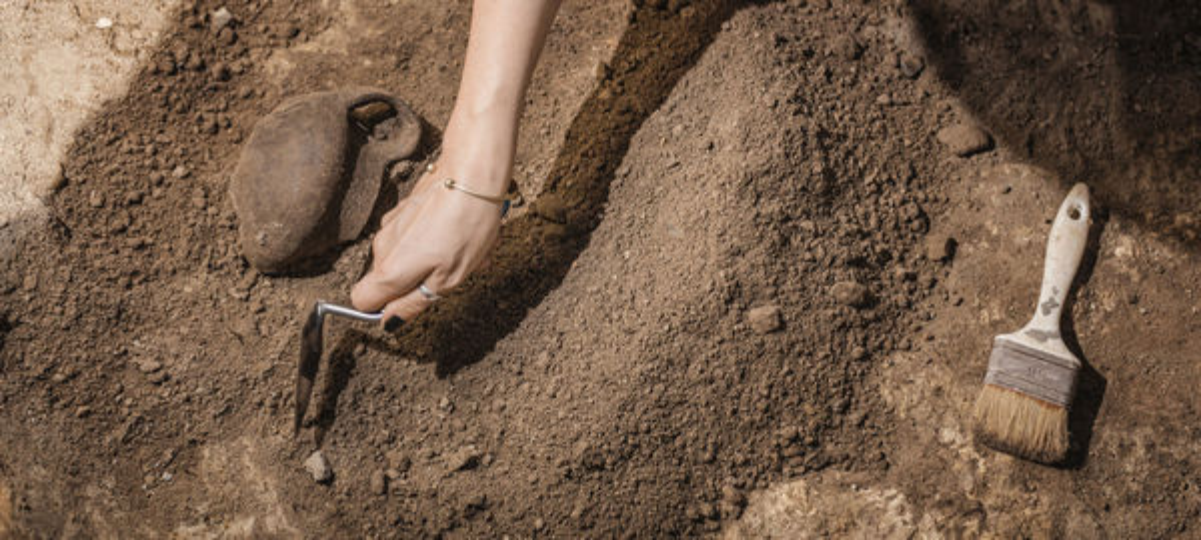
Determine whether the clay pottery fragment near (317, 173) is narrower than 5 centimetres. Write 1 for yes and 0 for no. 0
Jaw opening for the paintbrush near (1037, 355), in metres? 0.06 metres
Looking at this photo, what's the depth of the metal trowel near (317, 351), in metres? 0.63 metres
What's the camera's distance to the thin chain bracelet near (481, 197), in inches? 23 inches
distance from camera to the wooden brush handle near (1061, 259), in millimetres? 611 millimetres
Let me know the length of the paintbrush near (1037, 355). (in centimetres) 19 centimetres
